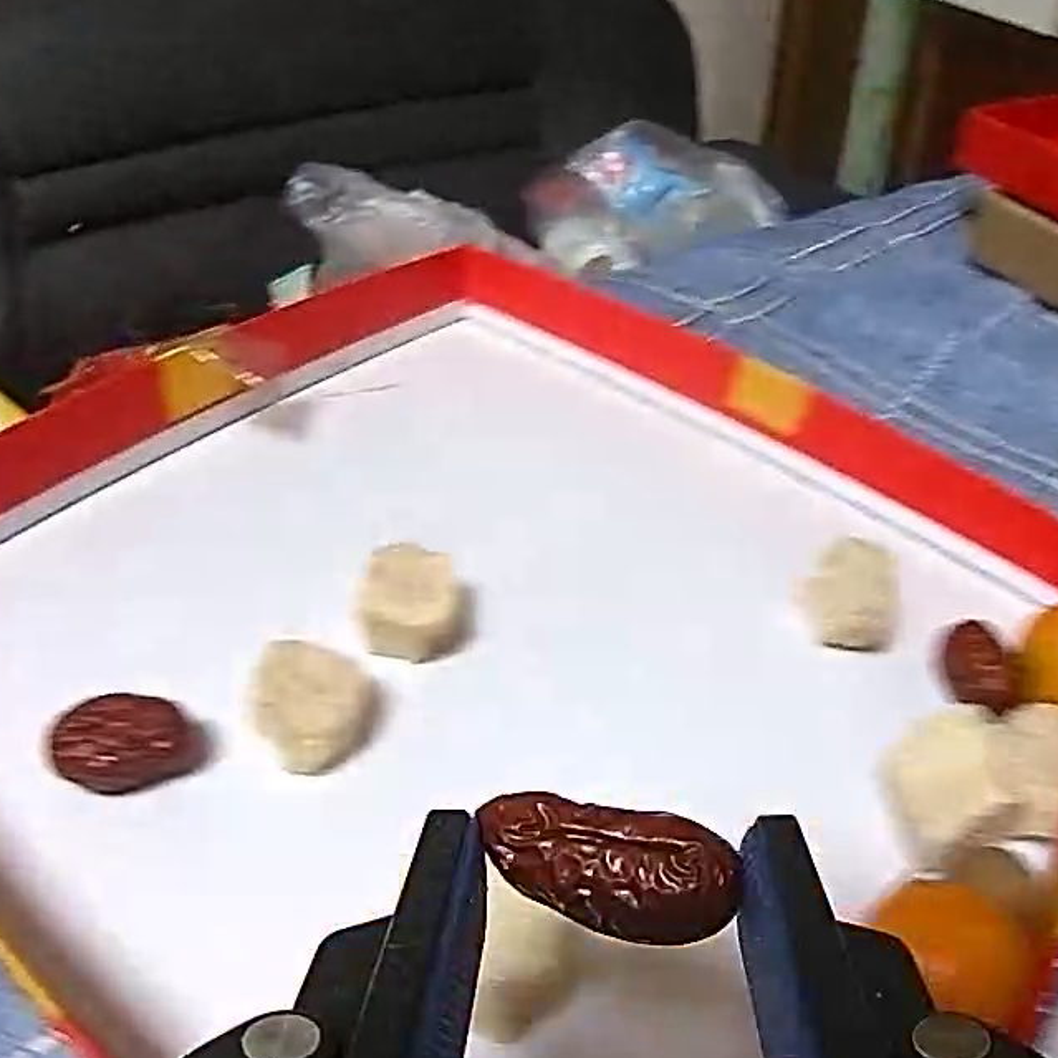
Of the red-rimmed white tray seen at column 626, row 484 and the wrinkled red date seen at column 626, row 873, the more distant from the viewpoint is the red-rimmed white tray.
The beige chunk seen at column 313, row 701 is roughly 2.5 centimetres across.
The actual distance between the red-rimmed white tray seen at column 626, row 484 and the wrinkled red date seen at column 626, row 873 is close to 19.5 centimetres.
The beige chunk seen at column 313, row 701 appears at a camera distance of 20.1 centimetres.
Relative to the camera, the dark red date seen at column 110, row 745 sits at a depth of 18.2 centimetres.
